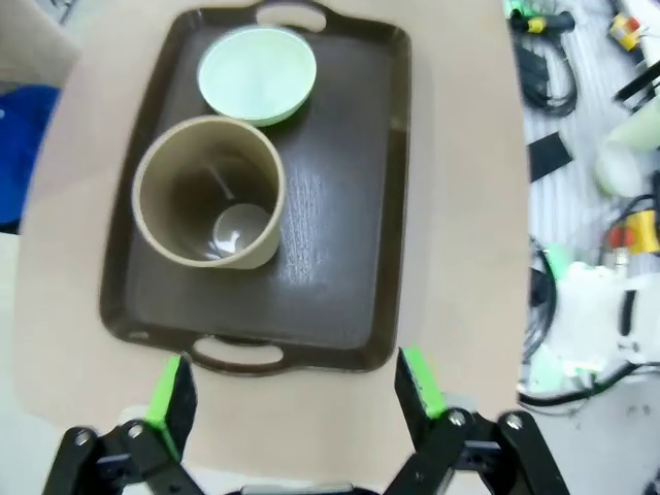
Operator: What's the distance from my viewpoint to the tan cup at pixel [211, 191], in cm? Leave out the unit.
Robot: 30.5
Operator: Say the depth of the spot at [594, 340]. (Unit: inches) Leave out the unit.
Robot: 15.9
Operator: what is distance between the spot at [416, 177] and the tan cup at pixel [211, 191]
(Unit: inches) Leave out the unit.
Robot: 8.3
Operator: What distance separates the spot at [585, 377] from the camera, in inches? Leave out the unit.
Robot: 18.7
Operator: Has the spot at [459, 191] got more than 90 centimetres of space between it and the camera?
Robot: No.
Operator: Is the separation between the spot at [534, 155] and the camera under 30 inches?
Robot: Yes.
